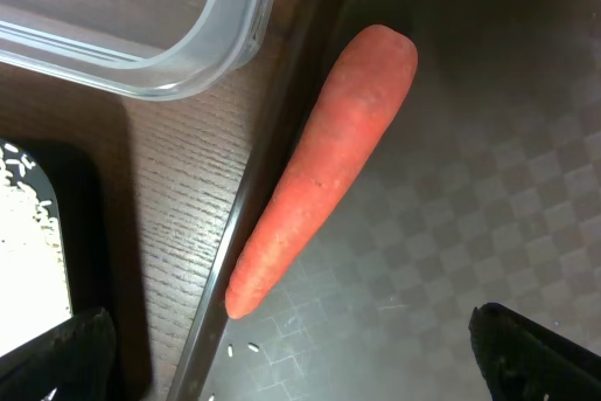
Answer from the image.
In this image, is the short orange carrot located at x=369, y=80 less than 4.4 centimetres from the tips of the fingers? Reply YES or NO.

NO.

